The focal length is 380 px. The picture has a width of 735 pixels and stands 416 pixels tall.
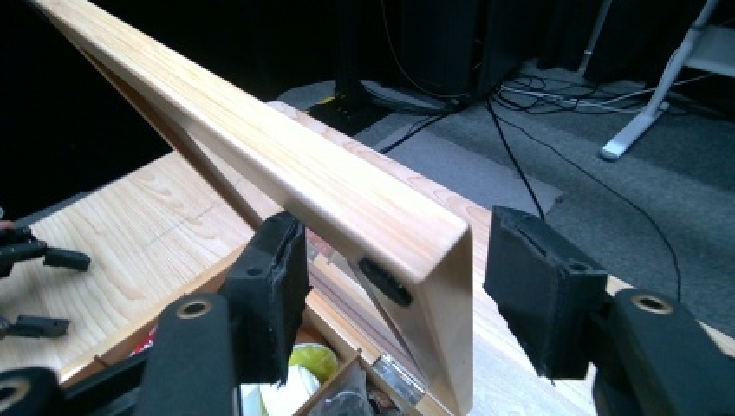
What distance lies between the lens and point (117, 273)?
0.42m

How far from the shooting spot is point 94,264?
43.2 cm

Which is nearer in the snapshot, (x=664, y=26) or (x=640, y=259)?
(x=640, y=259)

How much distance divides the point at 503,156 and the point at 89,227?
1.39 metres

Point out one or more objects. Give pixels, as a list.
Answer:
- raised lid (347, 203)

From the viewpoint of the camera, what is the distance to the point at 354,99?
170.3cm

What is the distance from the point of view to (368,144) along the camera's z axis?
63.40 inches

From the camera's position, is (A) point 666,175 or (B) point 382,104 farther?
(B) point 382,104

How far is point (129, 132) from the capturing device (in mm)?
1153

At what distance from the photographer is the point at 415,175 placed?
503mm

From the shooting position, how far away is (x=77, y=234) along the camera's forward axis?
1.531 feet

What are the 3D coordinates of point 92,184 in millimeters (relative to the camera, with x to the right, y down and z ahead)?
(-847, -72, 1156)

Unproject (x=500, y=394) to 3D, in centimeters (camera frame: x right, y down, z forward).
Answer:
(11.1, 15.5, 31.1)

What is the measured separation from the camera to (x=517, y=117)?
66.27 inches

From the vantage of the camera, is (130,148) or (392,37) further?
(392,37)

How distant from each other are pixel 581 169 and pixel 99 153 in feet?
5.41

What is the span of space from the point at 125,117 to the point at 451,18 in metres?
1.18

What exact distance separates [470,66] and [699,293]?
1.09 m
